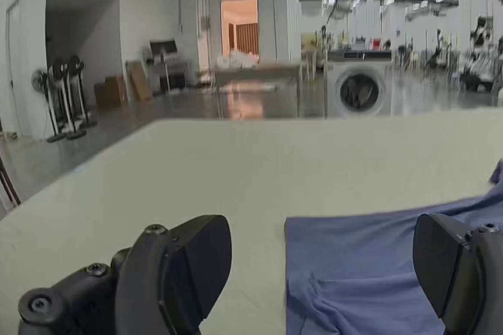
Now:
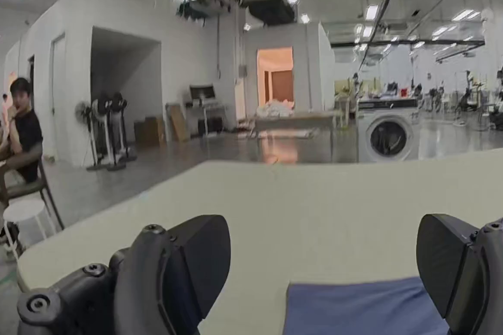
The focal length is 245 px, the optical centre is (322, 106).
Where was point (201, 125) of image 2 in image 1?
[163, 82]
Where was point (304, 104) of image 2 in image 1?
[269, 56]
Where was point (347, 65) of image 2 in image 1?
[314, 18]
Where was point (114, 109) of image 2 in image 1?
[71, 72]
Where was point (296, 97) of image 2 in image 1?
[261, 50]
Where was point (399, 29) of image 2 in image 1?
out of view
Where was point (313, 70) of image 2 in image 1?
[279, 21]
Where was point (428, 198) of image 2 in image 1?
[417, 163]
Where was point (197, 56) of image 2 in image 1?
[157, 10]
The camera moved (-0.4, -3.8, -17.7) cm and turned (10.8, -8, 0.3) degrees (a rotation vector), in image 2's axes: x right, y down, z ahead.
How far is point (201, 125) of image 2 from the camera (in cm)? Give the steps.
Same point in image 1: (163, 82)
Lens distortion: too large to triangulate
Estimated depth ≈ 590.8 cm
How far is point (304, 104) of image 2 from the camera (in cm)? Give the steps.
Same point in image 1: (269, 56)
Lens distortion: small
Corrected for the turn = (269, 56) rotated by (-10.8, 8, -0.3) degrees = (305, 104)
Disparity in x = 305 − 304 = 1 px, too small to triangulate
Estimated depth ≈ 738.2 cm
